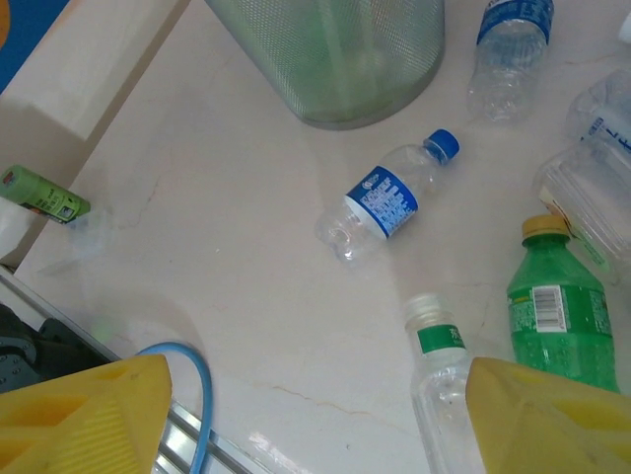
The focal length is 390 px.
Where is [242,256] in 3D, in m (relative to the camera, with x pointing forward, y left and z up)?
(0.449, 0.083, -0.022)

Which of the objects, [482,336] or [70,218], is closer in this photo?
[482,336]

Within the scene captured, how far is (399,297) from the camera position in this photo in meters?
0.359

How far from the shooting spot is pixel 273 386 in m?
0.373

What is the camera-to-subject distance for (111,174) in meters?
0.614

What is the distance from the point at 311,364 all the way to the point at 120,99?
0.629 m

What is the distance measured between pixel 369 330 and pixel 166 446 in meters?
0.243

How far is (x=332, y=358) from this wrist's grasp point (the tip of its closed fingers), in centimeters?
27.9

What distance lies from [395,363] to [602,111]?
0.858 feet

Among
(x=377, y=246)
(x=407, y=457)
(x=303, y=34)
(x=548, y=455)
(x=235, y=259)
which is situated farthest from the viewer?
(x=235, y=259)

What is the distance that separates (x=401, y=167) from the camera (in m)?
0.349

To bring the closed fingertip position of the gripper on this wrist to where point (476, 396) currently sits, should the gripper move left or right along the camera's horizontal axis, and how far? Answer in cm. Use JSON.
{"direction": "right", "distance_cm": 3.7}

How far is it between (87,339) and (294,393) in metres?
0.303

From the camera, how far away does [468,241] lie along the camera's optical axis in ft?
1.159

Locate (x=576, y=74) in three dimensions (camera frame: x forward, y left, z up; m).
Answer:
(0.374, -0.256, 0.158)

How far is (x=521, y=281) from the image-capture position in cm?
27.2

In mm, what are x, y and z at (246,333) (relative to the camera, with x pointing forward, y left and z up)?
(407, 70, -101)

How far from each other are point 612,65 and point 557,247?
21.4cm

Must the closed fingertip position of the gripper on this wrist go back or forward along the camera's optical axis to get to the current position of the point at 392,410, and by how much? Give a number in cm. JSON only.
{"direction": "forward", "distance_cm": 23.0}

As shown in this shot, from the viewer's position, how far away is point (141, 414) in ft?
0.266

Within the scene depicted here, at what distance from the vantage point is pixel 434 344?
0.289m

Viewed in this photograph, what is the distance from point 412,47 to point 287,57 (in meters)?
0.124

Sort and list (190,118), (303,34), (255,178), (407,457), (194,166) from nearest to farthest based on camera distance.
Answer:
(407,457) < (303,34) < (255,178) < (194,166) < (190,118)

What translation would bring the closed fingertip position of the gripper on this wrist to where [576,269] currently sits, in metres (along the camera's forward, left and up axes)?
(0.172, -0.181, 0.011)

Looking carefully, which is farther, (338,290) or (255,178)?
(255,178)

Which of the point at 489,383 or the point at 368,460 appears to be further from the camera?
the point at 368,460

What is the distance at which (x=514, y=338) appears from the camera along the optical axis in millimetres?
269
